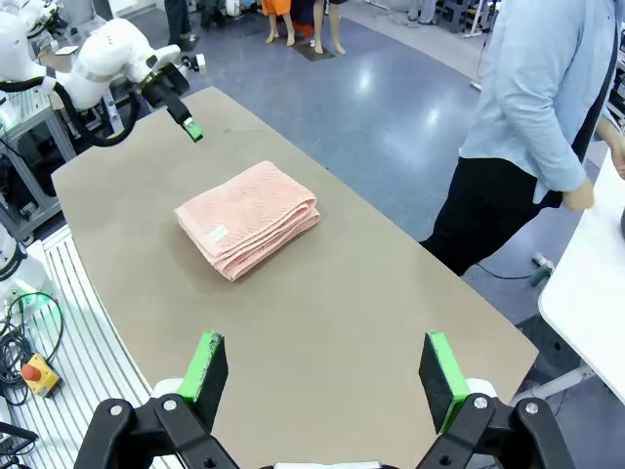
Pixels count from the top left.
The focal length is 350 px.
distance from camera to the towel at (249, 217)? 0.68 meters
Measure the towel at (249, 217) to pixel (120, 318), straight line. 0.33 meters
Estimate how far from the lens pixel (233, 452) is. 0.48 meters
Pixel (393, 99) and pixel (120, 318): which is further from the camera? pixel (393, 99)
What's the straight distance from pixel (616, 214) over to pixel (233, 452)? 1.26 meters
